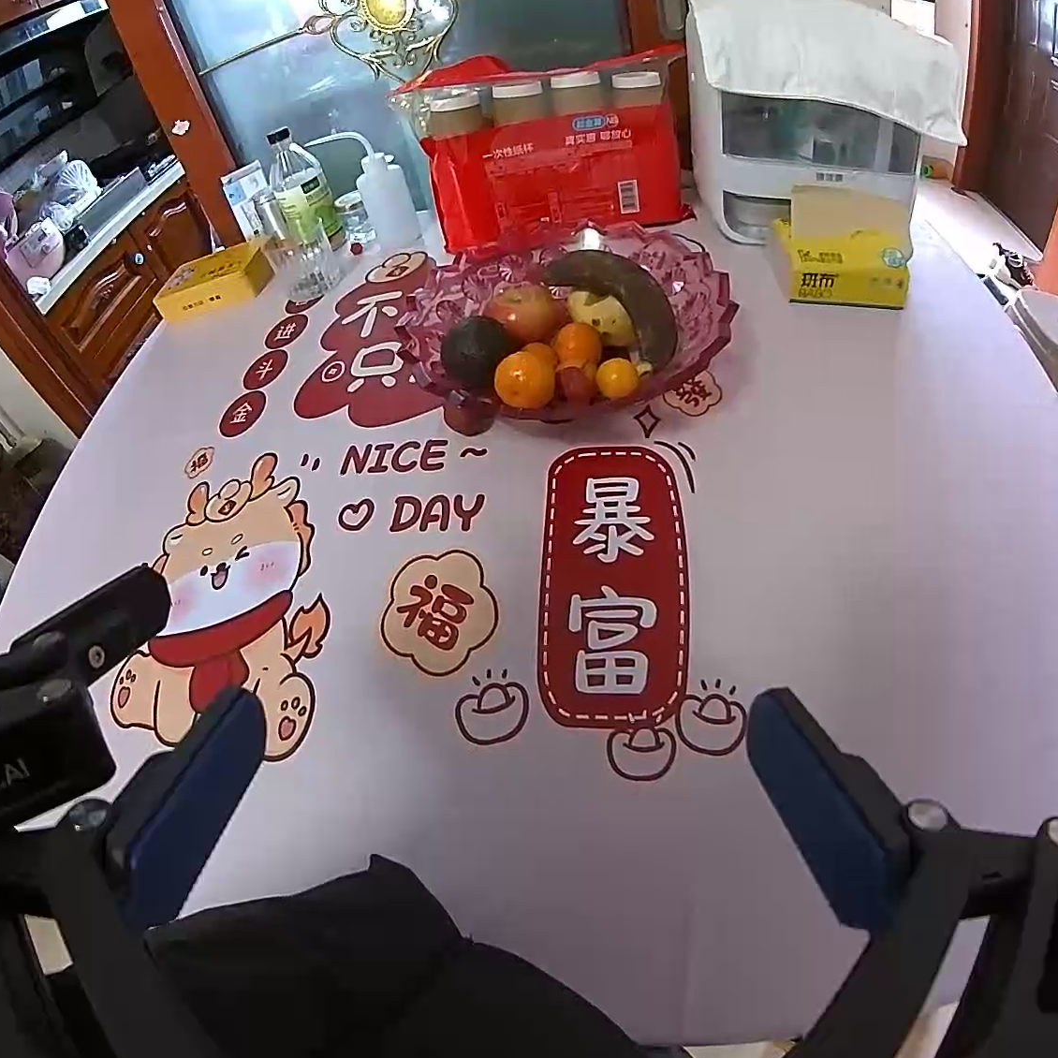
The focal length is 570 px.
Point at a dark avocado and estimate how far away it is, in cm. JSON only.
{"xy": [480, 343], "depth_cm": 39.7}
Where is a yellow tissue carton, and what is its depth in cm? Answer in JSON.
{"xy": [844, 241], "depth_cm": 43.9}
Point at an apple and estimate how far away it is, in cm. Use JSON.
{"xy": [532, 313], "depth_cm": 45.0}
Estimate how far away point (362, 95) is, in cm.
60.6
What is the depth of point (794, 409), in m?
0.415
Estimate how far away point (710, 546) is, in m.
0.365
